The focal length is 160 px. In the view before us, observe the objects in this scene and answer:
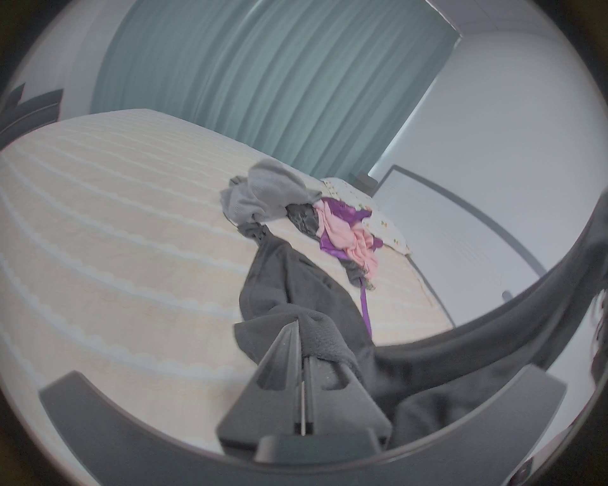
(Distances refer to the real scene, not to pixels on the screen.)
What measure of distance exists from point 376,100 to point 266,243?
1.683 m

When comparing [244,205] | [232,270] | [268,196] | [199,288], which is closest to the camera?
[199,288]

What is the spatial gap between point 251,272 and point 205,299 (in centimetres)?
8.0

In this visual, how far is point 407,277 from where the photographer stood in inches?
25.47

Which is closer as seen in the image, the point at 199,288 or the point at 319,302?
the point at 199,288

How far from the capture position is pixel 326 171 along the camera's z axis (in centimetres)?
154.3

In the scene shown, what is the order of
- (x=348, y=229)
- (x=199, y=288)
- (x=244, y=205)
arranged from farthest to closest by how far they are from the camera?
1. (x=348, y=229)
2. (x=244, y=205)
3. (x=199, y=288)

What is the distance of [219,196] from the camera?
36.4cm

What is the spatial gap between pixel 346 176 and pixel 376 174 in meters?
0.313

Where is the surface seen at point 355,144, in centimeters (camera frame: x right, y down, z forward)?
(49.8, -94.1, 138.6)

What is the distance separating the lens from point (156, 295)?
0.149m

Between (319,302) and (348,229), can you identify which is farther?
(348,229)

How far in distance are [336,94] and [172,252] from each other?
1.618m

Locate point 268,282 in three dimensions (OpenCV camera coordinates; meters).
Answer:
(-0.053, 0.058, 0.239)

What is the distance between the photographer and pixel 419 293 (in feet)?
1.916

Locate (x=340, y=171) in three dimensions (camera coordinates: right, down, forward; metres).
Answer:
(0.379, -0.725, 1.570)

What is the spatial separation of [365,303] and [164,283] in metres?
0.380

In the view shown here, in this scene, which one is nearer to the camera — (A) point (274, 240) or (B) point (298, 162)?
(A) point (274, 240)

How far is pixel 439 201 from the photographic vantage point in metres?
0.753

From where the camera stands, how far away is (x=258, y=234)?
12.72 inches

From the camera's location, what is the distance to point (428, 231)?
2.521 ft

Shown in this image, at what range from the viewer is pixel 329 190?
1.056 metres

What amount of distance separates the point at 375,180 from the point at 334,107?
746mm
